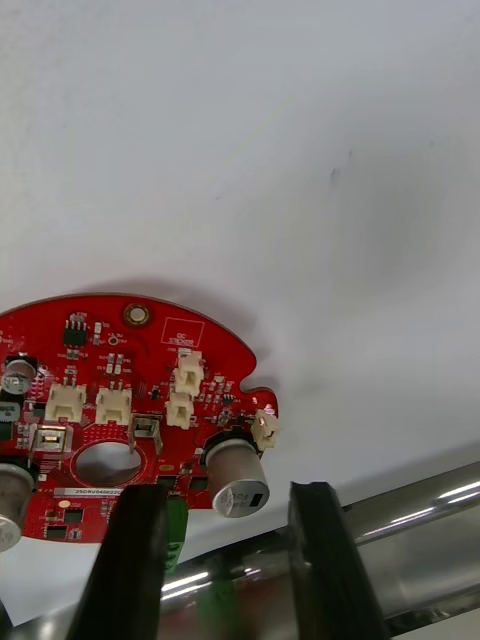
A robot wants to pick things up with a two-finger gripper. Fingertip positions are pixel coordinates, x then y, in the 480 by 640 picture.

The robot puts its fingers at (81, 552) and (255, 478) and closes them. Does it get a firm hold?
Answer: No

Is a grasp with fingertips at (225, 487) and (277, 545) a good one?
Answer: No

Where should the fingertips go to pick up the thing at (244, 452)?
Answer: [[215, 420], [274, 494]]

